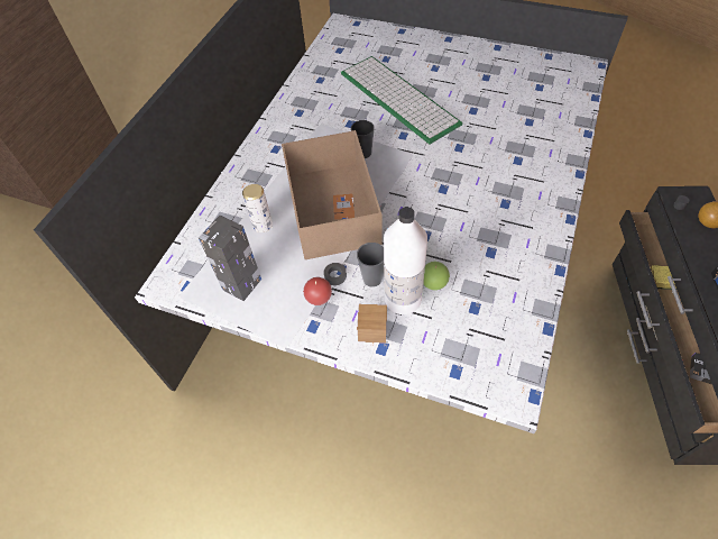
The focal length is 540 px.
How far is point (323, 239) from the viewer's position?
1316 mm

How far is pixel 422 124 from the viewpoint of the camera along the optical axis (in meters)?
1.609

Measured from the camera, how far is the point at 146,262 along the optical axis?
5.156 feet

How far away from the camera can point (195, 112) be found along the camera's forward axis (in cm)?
160.4

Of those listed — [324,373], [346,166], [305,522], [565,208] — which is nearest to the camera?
[565,208]

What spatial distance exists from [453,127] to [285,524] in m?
1.302

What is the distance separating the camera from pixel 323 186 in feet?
4.925

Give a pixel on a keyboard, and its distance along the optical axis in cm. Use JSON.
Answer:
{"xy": [402, 100], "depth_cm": 167.3}

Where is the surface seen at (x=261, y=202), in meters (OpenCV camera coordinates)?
(-0.238, -0.164, 1.336)

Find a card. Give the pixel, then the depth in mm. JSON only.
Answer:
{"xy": [343, 207], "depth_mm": 1455}

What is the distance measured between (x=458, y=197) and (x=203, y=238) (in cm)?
68.4

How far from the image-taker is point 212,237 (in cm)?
115.2

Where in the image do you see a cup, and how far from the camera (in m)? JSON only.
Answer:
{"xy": [371, 257], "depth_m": 1.299}

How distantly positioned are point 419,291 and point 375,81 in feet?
2.738

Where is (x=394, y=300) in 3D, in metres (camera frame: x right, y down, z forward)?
(0.080, 0.069, 1.227)

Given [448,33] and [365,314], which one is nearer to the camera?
[365,314]

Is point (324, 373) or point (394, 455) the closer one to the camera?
point (394, 455)

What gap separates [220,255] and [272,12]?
3.612 ft

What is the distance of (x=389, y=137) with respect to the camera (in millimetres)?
1607

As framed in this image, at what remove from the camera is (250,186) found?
133.3cm
